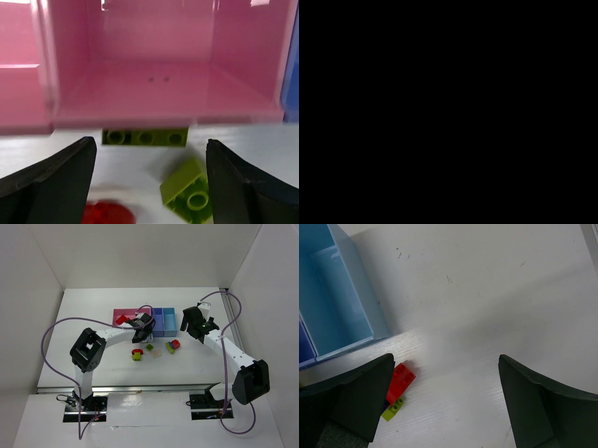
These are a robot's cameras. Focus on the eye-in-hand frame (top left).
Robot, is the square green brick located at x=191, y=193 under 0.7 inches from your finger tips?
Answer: no
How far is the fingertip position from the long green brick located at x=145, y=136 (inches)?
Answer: 0.2 inches
